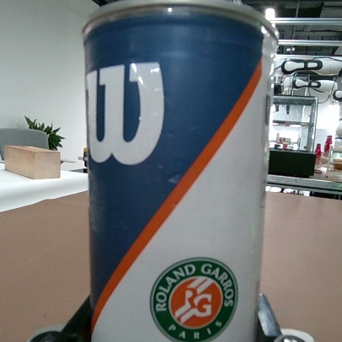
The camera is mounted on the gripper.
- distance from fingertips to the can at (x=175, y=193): 9.2 cm
